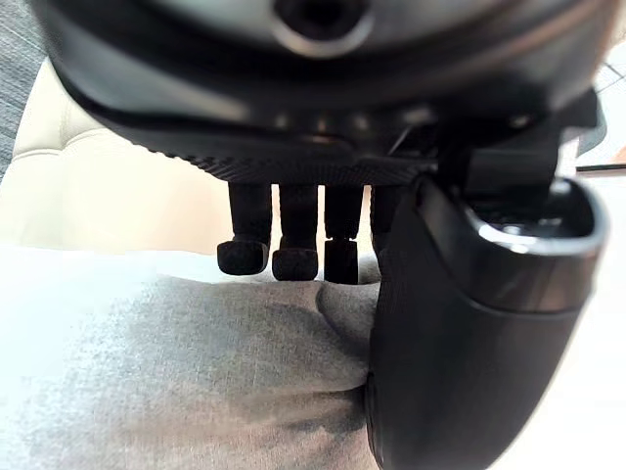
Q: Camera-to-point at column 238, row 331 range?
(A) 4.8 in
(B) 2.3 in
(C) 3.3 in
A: C
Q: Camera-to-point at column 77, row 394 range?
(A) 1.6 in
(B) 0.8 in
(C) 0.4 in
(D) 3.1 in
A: D
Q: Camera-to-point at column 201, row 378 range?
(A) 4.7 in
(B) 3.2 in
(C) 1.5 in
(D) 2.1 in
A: B
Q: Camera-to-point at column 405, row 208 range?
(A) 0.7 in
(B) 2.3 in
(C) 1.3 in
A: B
